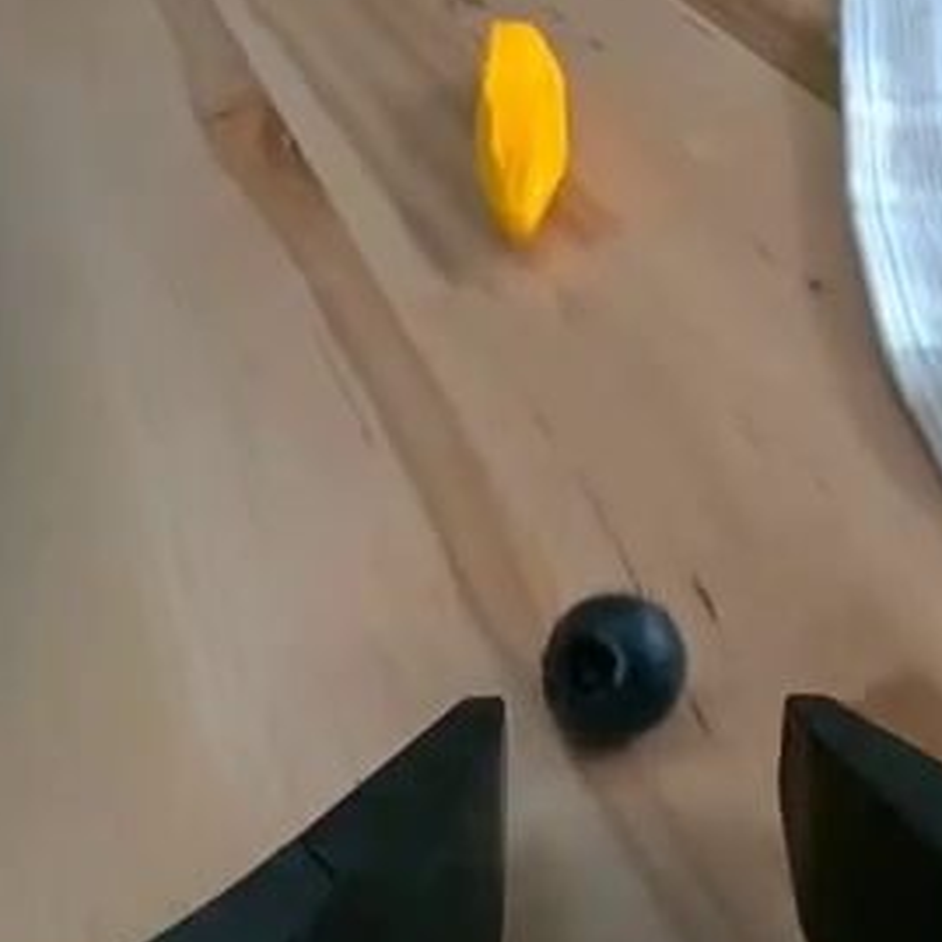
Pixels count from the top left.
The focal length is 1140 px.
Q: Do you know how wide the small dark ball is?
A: Looks like 1.5 cm.
